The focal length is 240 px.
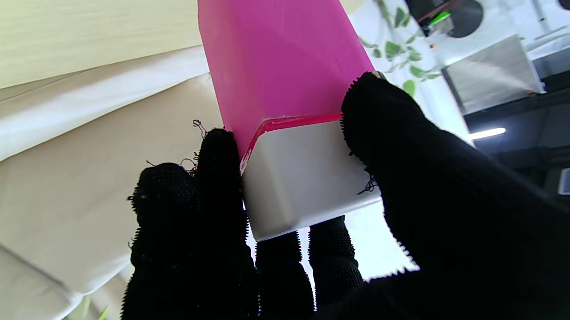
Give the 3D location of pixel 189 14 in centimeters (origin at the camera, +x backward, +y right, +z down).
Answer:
(-40.2, -15.1, -24.2)

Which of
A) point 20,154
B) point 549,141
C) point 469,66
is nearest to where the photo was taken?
point 20,154

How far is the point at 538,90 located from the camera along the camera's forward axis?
2277 millimetres

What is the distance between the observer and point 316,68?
11.3cm

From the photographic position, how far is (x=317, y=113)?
10.5 cm

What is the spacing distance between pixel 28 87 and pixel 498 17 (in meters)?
3.21

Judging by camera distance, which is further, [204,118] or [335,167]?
[204,118]

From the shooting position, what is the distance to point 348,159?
9.9 centimetres

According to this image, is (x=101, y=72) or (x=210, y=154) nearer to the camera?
(x=210, y=154)

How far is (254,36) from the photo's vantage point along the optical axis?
0.369ft

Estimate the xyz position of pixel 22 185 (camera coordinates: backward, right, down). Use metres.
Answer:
(-0.325, -0.352, 0.035)

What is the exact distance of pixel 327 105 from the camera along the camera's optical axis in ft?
0.35

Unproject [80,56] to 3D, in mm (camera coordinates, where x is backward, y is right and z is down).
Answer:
(-359, -299, -155)

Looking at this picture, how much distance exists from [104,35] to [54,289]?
0.35 m

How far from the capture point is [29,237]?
0.31 meters

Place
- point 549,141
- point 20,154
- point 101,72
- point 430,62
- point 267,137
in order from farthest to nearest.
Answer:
point 549,141, point 430,62, point 101,72, point 20,154, point 267,137

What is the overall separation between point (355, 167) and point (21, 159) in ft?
1.49

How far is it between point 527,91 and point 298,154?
11.023 feet

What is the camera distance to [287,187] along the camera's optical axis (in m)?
0.09

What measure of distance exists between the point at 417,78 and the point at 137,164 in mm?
1044

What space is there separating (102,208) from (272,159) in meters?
0.37

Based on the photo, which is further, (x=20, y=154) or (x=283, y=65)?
(x=20, y=154)

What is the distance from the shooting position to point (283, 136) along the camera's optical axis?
0.10 meters
